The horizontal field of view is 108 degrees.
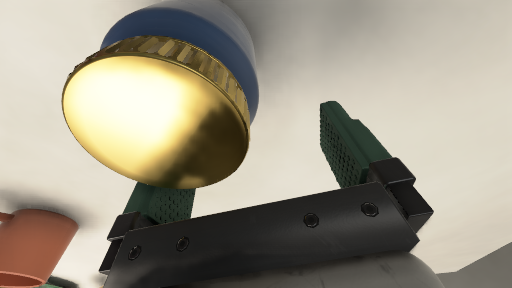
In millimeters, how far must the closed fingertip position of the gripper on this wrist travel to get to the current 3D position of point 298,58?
80

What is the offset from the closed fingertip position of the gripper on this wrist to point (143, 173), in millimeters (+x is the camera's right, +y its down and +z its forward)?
(-48, 14, -45)

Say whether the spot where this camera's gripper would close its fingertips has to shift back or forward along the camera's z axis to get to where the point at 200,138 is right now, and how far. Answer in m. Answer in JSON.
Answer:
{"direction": "back", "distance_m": 0.058}

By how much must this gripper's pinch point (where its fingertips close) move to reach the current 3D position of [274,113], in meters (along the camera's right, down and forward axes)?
(0.022, -0.029, 0.055)

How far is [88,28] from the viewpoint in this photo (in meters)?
0.13

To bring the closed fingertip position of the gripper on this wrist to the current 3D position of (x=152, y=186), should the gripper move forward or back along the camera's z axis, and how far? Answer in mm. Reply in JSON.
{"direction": "back", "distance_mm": 35}

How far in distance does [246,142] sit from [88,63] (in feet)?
0.18

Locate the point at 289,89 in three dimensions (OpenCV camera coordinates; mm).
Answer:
(30, -49, 169)

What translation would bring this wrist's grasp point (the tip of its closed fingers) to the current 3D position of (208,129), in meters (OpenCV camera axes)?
(-0.015, -0.005, -0.061)

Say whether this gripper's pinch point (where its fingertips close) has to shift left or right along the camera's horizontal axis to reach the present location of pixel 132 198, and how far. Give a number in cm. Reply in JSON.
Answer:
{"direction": "left", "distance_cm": 5.8}

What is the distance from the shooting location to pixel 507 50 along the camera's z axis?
154mm

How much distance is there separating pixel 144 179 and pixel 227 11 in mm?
103

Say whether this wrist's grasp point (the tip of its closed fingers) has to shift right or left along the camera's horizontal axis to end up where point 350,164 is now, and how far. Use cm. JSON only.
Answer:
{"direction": "right", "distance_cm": 4.7}

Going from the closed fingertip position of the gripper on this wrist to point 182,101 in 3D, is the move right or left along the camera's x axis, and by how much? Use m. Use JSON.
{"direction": "left", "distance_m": 0.021}

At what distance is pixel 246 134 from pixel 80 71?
2.10 inches

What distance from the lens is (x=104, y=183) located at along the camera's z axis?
24.9 centimetres

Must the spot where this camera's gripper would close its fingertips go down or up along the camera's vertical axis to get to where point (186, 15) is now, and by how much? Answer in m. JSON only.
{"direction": "up", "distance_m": 0.049}

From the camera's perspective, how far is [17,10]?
12.3 centimetres

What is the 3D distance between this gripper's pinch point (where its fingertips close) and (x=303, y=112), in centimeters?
8.1

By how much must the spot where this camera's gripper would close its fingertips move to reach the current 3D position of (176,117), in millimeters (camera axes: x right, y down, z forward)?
(-25, -9, -65)
